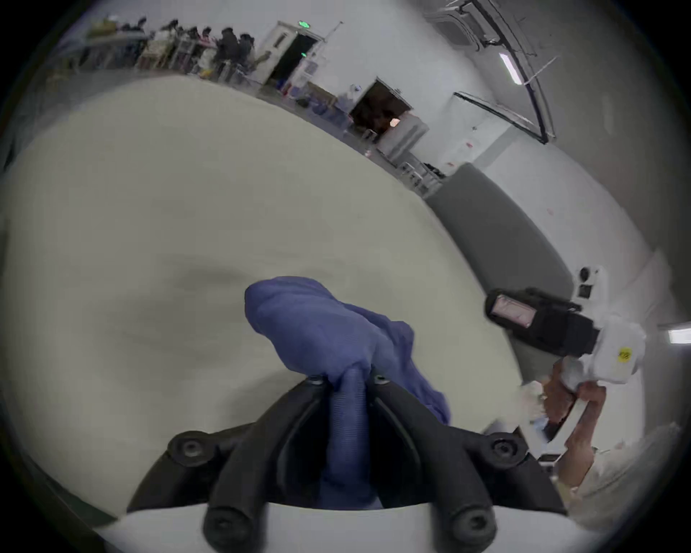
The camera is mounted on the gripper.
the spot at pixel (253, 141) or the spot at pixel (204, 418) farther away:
The spot at pixel (253, 141).
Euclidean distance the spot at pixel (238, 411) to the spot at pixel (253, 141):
58.3 centimeters.
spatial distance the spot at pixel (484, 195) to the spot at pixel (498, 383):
116.2 centimeters.
